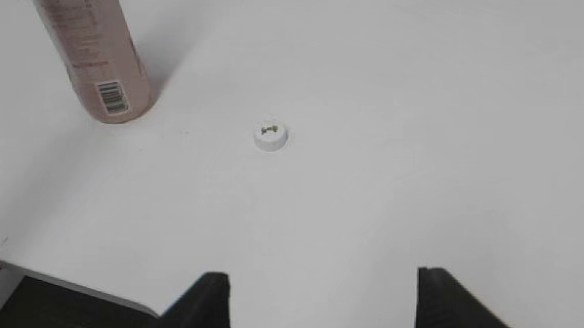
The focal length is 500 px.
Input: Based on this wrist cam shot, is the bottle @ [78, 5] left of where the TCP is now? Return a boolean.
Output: true
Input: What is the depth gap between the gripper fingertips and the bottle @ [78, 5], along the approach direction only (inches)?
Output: 12.8
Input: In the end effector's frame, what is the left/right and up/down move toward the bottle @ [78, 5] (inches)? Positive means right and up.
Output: -7.2, 1.9
